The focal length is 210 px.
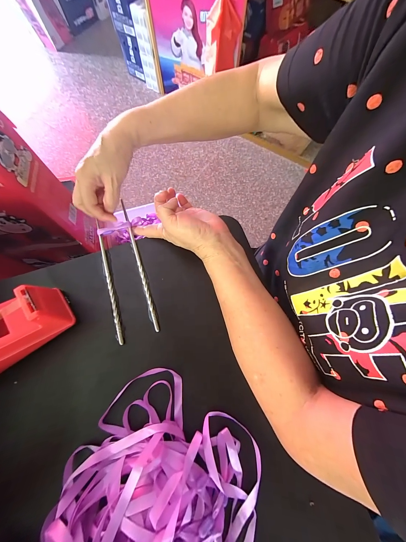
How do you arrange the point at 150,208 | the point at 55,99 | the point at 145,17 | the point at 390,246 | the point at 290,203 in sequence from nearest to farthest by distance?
the point at 390,246, the point at 290,203, the point at 150,208, the point at 145,17, the point at 55,99

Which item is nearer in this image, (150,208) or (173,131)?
(173,131)

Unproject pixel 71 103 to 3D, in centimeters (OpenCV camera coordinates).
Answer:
(-99.5, -126.8, 160.2)

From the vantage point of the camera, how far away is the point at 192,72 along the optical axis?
1309 mm

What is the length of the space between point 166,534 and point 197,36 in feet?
5.742

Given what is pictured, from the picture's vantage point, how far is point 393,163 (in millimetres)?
156

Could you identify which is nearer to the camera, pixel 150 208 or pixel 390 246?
pixel 390 246

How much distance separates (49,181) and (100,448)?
18.80 inches

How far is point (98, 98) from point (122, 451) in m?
2.170

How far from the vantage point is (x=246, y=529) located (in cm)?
22.7

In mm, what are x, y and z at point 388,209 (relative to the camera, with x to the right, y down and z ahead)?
(148, -49, 169)

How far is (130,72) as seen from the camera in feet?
5.493

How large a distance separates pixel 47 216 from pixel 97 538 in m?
0.471

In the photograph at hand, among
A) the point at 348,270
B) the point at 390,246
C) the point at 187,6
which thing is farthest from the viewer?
the point at 187,6

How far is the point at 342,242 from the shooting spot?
0.657ft

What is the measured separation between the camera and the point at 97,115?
5.168ft

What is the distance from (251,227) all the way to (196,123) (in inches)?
37.19

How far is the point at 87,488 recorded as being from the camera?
0.229 meters

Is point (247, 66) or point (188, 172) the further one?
point (188, 172)

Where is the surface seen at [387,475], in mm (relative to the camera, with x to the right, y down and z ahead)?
(117, 129, 134)

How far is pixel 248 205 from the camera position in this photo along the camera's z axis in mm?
1257

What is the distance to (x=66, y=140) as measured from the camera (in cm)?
149.6

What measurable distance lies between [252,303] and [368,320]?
109mm
